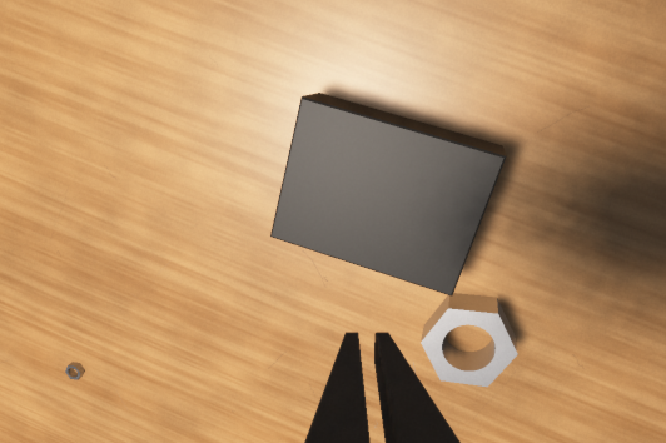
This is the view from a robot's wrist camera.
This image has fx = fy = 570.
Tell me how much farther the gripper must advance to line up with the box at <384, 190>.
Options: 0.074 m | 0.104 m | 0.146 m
0.104 m
